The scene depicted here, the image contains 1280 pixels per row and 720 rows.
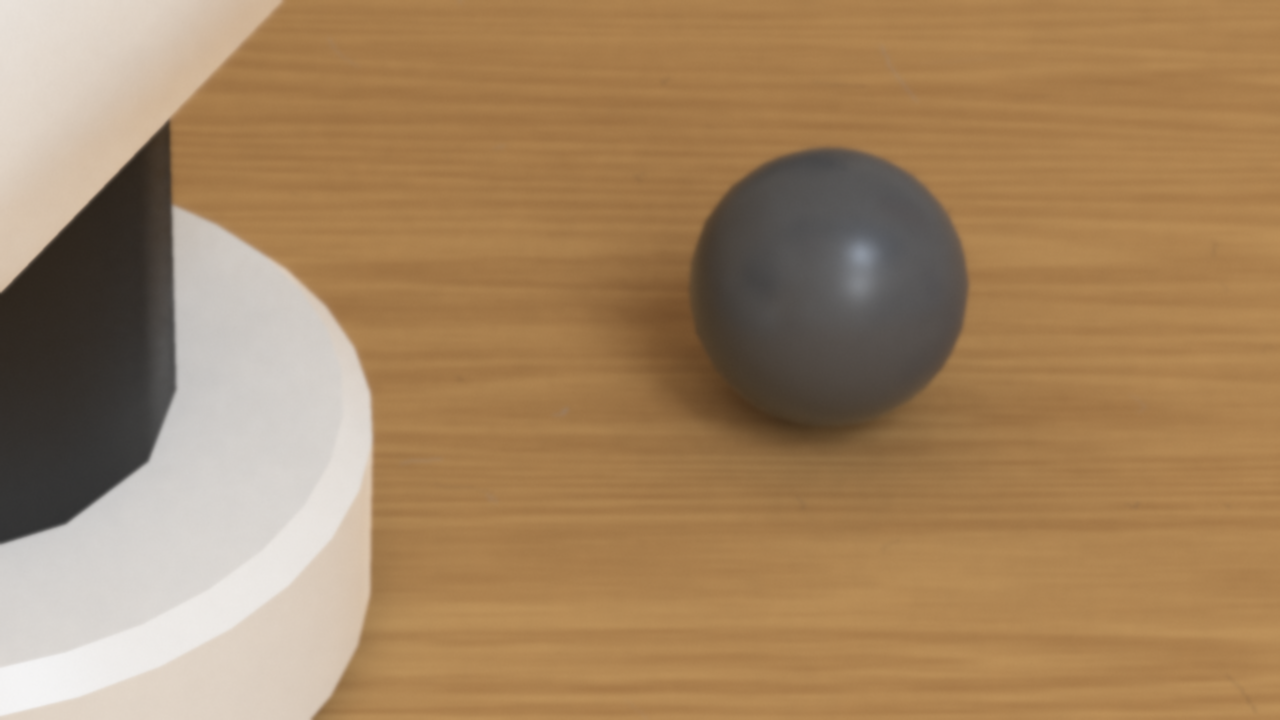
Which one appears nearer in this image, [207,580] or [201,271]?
[207,580]

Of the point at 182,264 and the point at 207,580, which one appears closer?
the point at 207,580

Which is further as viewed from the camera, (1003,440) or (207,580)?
(1003,440)

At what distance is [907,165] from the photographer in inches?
23.81

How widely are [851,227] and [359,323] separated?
88 mm

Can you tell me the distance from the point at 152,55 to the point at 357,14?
23.3cm

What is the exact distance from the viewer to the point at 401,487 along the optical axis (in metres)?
0.519

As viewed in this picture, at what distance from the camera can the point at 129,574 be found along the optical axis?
0.442 metres

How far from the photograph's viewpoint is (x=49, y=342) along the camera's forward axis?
0.433 m

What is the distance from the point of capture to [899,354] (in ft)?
1.693

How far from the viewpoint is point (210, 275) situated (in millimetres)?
500

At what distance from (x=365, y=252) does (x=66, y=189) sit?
17.6 centimetres

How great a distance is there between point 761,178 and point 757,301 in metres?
0.021

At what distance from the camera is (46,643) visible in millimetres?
430

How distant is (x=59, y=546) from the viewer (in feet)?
1.465

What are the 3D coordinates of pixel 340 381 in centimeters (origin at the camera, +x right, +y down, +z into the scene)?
(-4.1, 0.3, 48.0)

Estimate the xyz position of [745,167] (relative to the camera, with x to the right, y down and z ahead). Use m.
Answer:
(0.018, -0.033, 0.601)

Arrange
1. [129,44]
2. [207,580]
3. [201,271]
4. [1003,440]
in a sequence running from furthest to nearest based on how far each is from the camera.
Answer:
[1003,440]
[201,271]
[207,580]
[129,44]

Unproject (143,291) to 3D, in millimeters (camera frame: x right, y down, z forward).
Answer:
(-64, -9, 447)

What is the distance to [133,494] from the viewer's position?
1.497 feet

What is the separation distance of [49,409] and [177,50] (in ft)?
0.173

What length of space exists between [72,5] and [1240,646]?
0.205 meters

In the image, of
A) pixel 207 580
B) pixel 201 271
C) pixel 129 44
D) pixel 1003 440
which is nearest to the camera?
pixel 129 44
